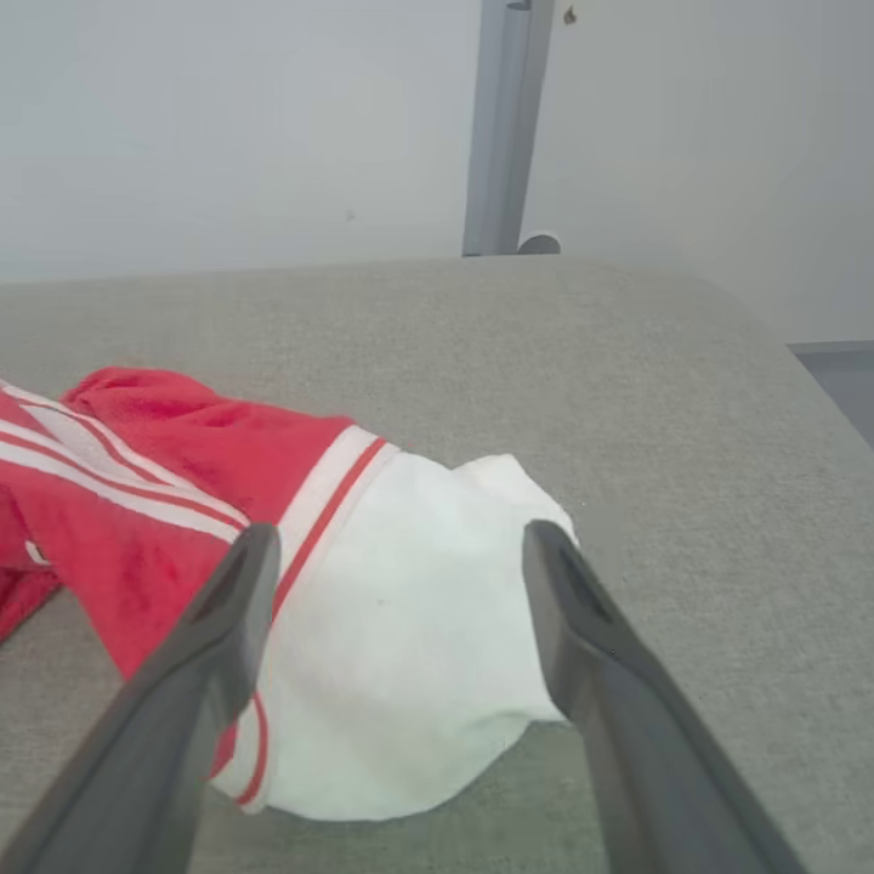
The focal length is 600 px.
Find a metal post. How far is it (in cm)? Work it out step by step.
Location: (504, 120)
Opposite edges: (472, 124), (535, 130)
Apparent size = sqrt((535 - 472)^2 + (130 - 124)^2) = 63 px
Physical size: about 5.6 cm
Distance from the camera = focal length * physical size / apparent size = 600 * 5.6 / 63 = 53.3 cm
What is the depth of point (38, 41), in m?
0.41
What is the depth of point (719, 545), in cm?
23.3
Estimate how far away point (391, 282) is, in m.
0.35
